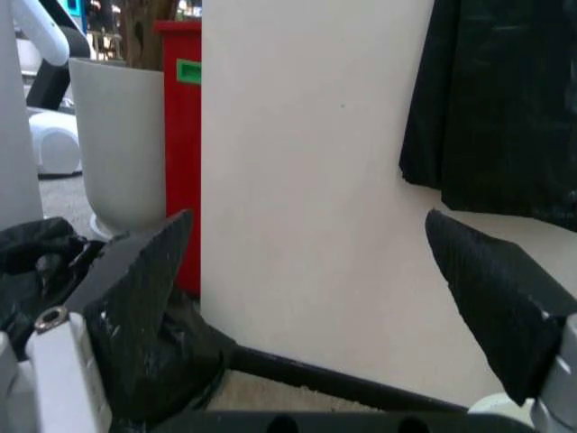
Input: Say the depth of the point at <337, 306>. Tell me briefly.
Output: Its depth is about 62.3 cm.
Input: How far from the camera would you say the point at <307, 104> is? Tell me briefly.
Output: I'd estimate 54.1 cm.
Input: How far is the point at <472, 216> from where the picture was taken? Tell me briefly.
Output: I'd estimate 53.4 cm.
